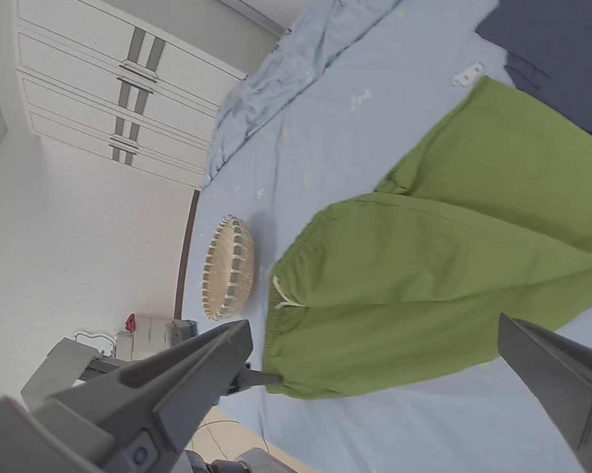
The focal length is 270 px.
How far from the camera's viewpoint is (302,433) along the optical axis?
1.425ft

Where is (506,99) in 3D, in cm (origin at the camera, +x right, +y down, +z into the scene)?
(23.5, -15.4, 21.4)

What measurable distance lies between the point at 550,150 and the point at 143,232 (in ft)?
10.66

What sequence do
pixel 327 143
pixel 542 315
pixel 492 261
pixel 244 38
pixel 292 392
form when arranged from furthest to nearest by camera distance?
pixel 244 38 > pixel 327 143 > pixel 292 392 > pixel 492 261 > pixel 542 315

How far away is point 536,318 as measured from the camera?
6.59 inches

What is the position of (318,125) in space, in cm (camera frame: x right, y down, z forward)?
(4.4, -25.5, 58.5)

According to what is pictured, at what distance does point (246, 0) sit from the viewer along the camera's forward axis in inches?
50.90

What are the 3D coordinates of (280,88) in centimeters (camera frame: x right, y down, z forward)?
(-6.9, -46.0, 77.9)

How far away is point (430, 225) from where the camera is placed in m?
0.27

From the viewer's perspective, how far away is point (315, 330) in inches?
15.11

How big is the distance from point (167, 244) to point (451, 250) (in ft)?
10.49

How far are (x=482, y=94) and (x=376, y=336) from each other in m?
0.33

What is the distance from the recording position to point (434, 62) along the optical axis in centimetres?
33.0

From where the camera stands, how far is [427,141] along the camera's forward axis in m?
0.30

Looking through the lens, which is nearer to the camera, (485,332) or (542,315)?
(542,315)

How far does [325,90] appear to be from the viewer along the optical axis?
599 millimetres

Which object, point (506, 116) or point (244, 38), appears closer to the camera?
point (506, 116)

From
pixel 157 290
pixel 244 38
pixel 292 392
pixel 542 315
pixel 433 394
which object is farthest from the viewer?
pixel 157 290

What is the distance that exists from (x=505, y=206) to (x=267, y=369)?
1.467 ft

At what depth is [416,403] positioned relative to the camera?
0.28 metres

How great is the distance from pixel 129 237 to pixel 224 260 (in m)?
2.45

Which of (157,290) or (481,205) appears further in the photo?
(157,290)

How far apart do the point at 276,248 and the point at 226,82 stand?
4.011ft
